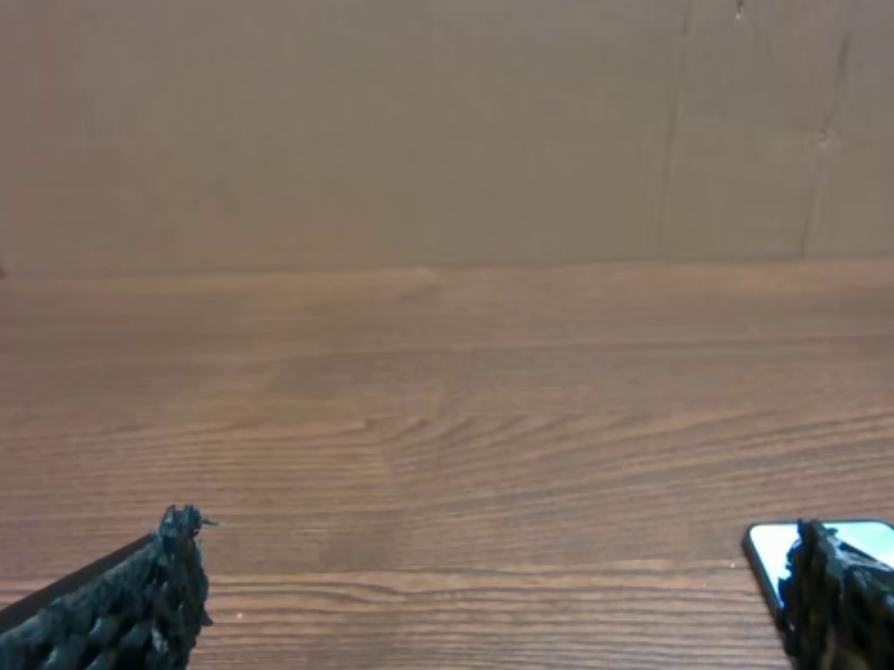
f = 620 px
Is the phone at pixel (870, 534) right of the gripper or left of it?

right

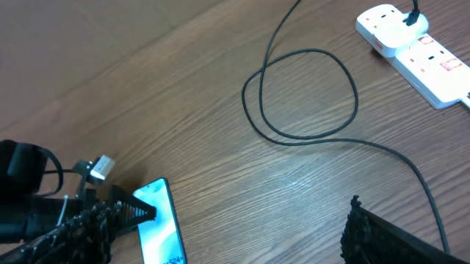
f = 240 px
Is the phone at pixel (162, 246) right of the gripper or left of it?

left

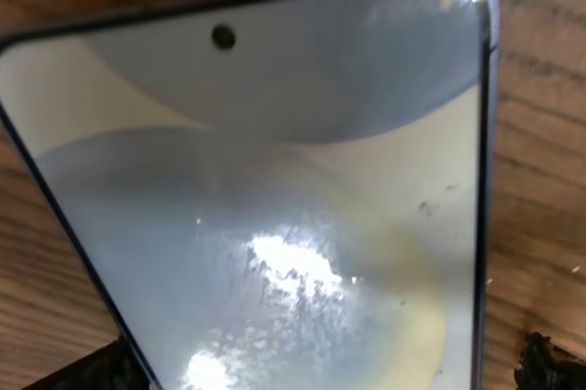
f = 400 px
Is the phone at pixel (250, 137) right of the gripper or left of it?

left

